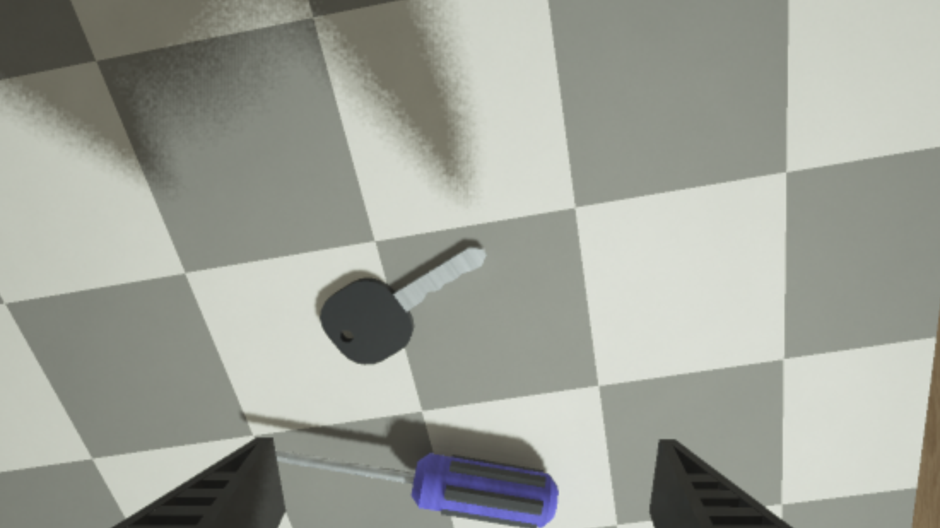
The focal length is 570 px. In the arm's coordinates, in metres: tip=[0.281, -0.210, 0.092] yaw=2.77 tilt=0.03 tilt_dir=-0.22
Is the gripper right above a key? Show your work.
Key: pixel (385, 310)
Spot straight below the gripper: (486, 336)
Gap right in the image ~ -0.028 m
Gap up in the image ~ 0.009 m
Image right, in the arm's axes = (cos(yaw), sin(yaw)) = (cos(2.77), sin(2.77)) = (-0.932, 0.363)
Image up, in the arm's axes = (-sin(yaw), cos(yaw)) = (-0.363, -0.932)
Move = gap right * image right + gap up * image up = -0.028 * (-0.932, 0.363) + 0.009 * (-0.363, -0.932) = (0.023, -0.019) m
Target = tip + move = (0.281, -0.210) + (0.023, -0.019) = (0.304, -0.229) m
Distance to move = sqrt(0.023**2 + (-0.019)**2) = 0.030 m
Lined up (within 0.02 m)? 0.030 >= 0.02, so no
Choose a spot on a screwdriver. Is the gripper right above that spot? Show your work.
Screwdriver: pixel (464, 487)
Spot straight below the gripper: (486, 336)
Gap right in the image ~ -0.006 m
Gap up in the image ~ -0.043 m
Image right, in the arm's axes = (cos(yaw), sin(yaw)) = (cos(2.77), sin(2.77)) = (-0.932, 0.363)
Image up, in the arm's axes = (-sin(yaw), cos(yaw)) = (-0.363, -0.932)
Move = gap right * image right + gap up * image up = -0.006 * (-0.932, 0.363) + (-0.043) * (-0.363, -0.932) = (0.021, 0.038) m
Target = tip + move = (0.281, -0.210) + (0.021, 0.038) = (0.302, -0.172) m
Distance to move = sqrt(0.021**2 + 0.038**2) = 0.043 m
Lined up (within 0.02 m)? 0.043 >= 0.02, so no
